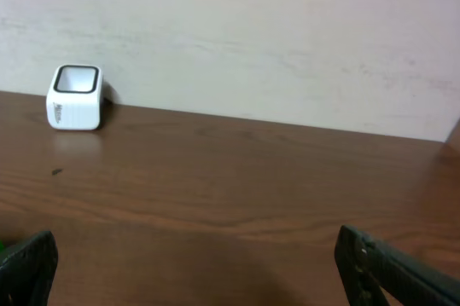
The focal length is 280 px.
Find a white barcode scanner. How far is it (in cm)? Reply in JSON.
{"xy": [72, 98], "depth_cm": 46.8}
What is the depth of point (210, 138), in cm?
51.5
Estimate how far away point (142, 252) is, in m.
0.288
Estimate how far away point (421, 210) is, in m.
0.394
